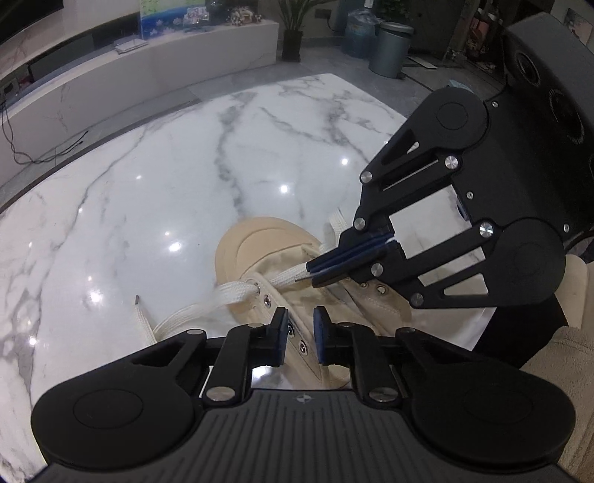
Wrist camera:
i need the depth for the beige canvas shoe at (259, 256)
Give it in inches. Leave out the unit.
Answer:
8.8
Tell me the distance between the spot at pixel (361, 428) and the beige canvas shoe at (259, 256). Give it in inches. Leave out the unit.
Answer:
7.3
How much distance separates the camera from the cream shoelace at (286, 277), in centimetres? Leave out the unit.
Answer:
20.2
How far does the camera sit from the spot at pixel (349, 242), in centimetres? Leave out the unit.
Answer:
16.0
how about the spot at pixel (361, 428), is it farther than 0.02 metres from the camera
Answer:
Yes
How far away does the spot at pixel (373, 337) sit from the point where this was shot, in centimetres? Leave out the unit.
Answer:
9.6
